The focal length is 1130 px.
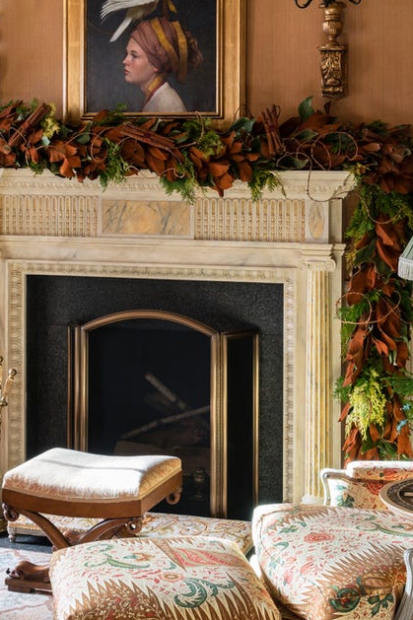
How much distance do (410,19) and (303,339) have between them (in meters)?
1.53

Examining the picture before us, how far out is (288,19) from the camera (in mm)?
5085

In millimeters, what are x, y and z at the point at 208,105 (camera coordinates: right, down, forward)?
(9, -955, 5231)

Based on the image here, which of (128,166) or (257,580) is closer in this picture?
(257,580)

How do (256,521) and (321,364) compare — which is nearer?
(256,521)

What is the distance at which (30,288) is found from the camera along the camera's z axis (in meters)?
5.65

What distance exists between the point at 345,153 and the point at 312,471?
4.74 feet

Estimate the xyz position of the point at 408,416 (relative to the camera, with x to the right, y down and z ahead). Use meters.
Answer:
(0.89, 0.46, 5.06)

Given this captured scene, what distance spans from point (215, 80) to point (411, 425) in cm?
179

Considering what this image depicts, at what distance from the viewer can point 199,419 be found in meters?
5.49

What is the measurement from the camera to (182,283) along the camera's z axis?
5432 mm

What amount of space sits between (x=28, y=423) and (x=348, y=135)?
2152mm

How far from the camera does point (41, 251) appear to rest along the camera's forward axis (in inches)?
218

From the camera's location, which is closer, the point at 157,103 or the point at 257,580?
the point at 257,580

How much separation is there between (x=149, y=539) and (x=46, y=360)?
6.10 ft

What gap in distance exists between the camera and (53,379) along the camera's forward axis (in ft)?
18.7

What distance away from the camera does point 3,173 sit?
5.48 metres

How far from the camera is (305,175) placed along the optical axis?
5.03 m

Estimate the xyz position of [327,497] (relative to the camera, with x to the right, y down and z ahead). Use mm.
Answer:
(468, 711, 4485)

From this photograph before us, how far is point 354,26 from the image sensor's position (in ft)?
16.4

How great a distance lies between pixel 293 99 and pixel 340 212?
1.87 feet
